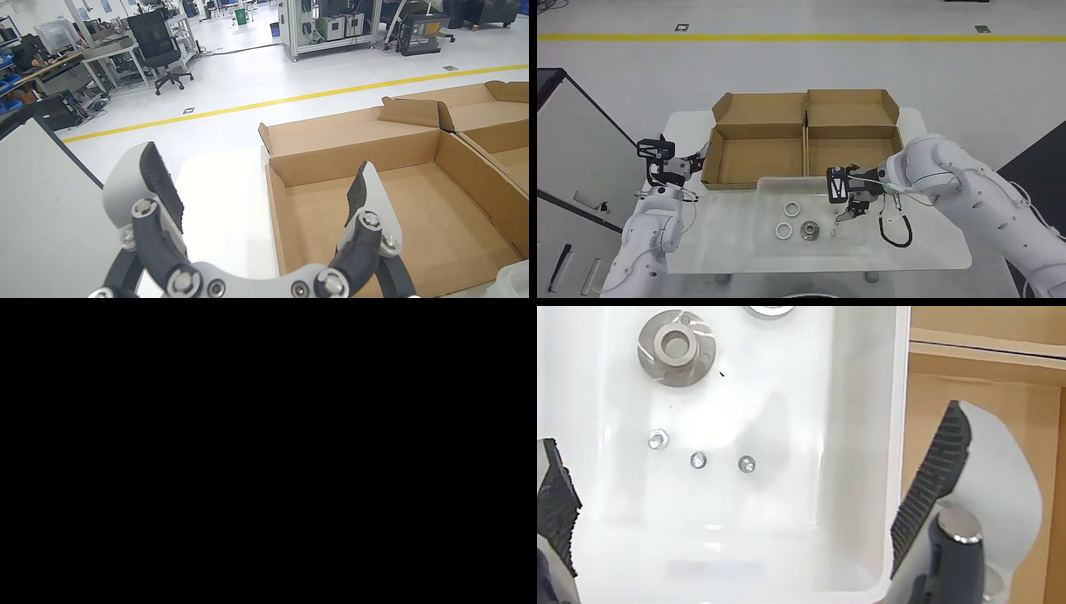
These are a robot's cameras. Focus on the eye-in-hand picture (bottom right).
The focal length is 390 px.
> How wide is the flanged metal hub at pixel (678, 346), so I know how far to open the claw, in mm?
roughly 55 mm
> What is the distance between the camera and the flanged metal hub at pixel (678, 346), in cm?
I'd estimate 27.2 cm.
